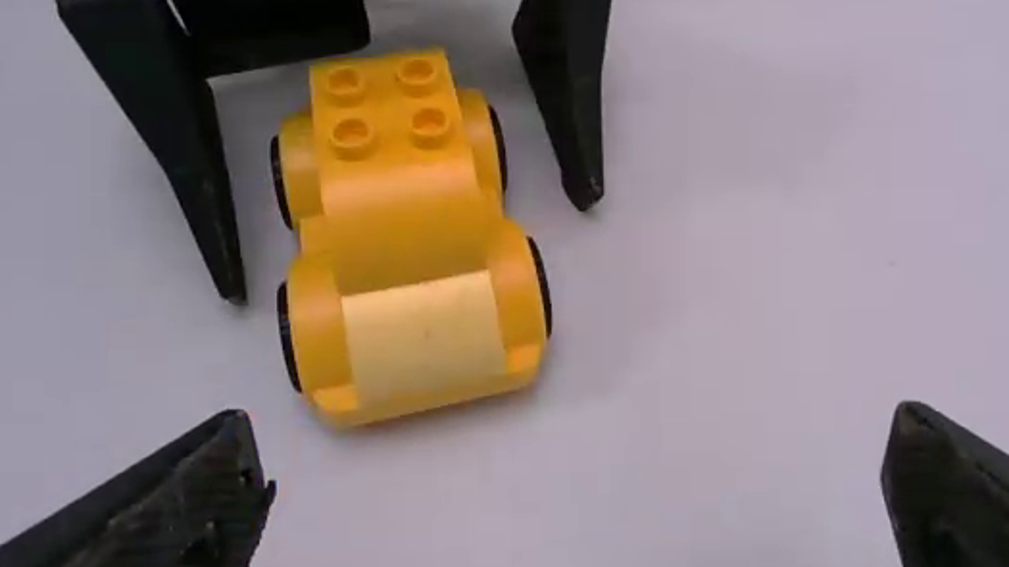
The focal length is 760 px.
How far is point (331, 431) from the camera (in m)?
0.176
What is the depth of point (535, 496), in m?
0.170
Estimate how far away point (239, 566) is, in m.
0.089
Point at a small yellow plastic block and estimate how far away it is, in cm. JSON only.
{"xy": [416, 298], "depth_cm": 15.7}
